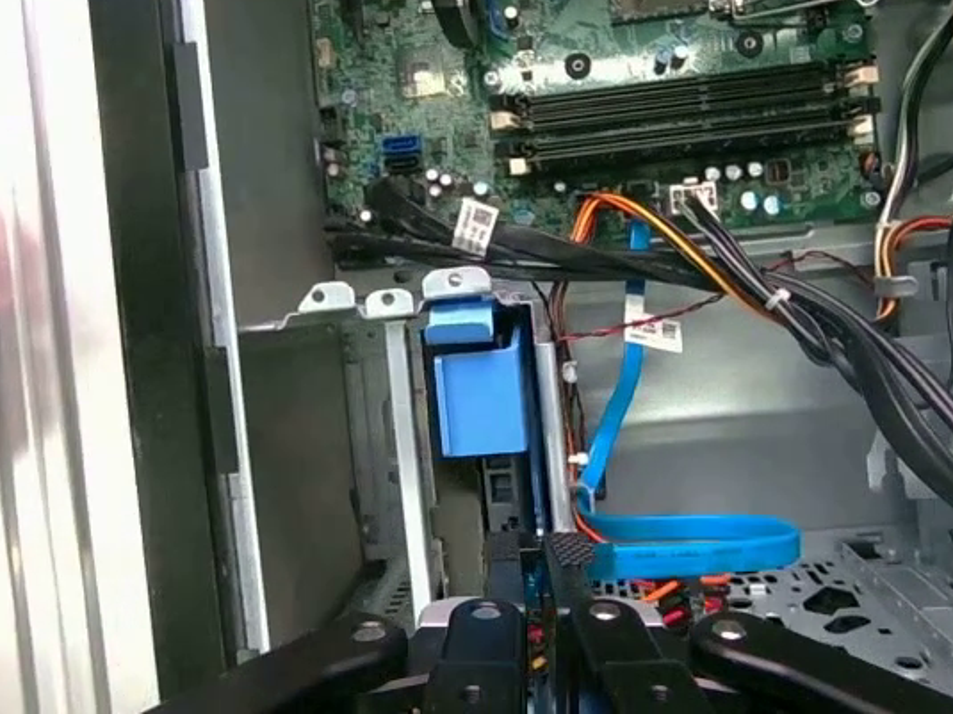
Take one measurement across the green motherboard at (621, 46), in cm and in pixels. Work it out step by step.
Actual size ~ 24.5 cm
Edge pixels: (314, 46), (871, 46)
Apparent size = 871 - 314 = 557 px
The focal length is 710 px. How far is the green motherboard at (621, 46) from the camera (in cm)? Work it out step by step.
Distance from the camera = focal length * actual size / apparent size = 710 * 24.5 / 557 = 31.2 cm
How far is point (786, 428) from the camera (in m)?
0.322
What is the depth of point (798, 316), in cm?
25.2
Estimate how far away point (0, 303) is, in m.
0.365
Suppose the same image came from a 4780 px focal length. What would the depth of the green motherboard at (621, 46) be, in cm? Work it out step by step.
Distance from the camera = focal length * actual size / apparent size = 4780 * 24.5 / 557 = 210.3 cm
